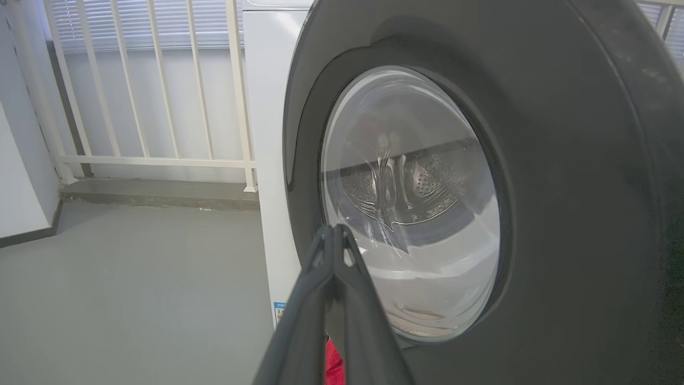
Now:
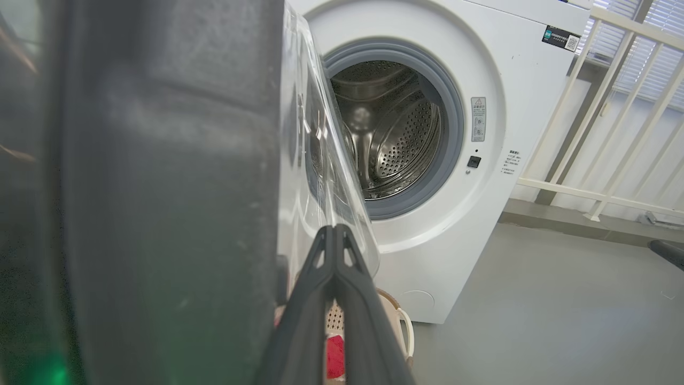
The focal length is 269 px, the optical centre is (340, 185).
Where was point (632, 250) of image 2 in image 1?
out of view
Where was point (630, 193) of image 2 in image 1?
out of view
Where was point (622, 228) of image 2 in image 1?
out of view
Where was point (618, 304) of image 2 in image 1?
out of view
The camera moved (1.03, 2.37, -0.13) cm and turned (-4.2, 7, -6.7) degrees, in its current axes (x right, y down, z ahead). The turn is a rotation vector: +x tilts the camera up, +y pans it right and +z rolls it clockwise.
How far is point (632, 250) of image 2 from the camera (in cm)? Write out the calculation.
In image 1: out of view, so can't triangulate
Depth ≈ 121.6 cm
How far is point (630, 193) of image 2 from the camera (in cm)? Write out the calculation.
In image 1: out of view, so can't triangulate
Depth ≈ 124.8 cm
